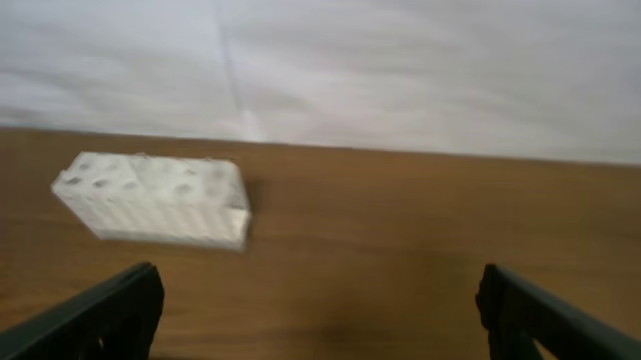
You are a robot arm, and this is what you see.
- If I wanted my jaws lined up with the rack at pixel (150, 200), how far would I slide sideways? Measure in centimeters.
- Compared with the fingertips, the rack at pixel (150, 200) sits off to the side by 17.9 cm left.
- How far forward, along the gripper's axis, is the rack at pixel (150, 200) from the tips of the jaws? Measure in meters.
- The approach-axis offset between the TCP and the rack at pixel (150, 200) is 0.179 m.
